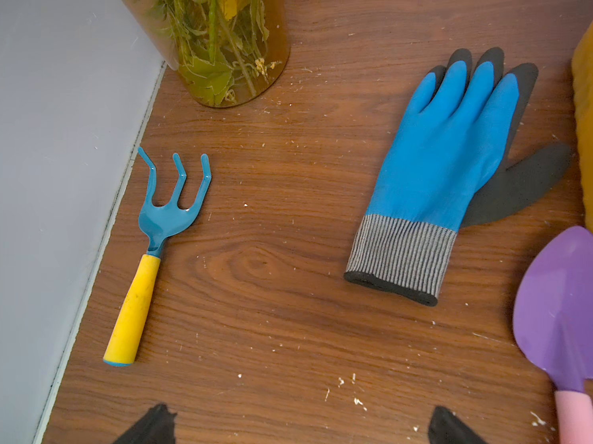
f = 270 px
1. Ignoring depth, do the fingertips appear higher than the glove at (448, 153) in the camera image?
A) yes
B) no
B
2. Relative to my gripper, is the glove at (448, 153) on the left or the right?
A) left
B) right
B
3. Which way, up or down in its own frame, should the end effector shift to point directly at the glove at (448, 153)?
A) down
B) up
B
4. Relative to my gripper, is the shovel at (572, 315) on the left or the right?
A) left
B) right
B
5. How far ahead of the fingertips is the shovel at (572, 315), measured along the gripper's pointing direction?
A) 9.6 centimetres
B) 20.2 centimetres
A
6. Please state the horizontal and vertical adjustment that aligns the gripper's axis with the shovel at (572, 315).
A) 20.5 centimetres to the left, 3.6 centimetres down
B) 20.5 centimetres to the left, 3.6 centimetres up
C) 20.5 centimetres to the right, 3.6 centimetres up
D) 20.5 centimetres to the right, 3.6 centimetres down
D
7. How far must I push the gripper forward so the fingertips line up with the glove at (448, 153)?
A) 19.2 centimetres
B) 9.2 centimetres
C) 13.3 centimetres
A
